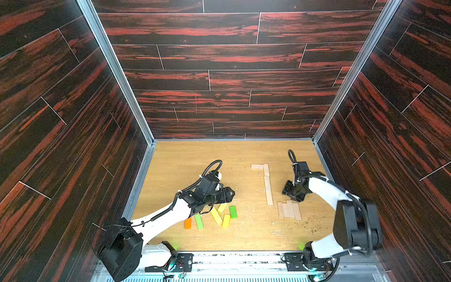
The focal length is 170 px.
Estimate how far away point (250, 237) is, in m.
0.817
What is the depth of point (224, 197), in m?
0.719
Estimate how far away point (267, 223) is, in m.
0.856
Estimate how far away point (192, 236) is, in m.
0.825
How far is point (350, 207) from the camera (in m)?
0.455
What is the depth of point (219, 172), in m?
0.783
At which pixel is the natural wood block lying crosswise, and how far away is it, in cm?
(258, 166), 106.7 cm
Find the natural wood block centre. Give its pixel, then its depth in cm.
(268, 186), 98.1 cm
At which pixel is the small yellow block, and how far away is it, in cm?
(226, 222), 85.1 cm
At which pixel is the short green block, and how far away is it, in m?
(233, 208), 0.900 m
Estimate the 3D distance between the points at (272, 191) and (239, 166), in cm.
24.8
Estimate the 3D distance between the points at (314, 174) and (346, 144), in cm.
43.8
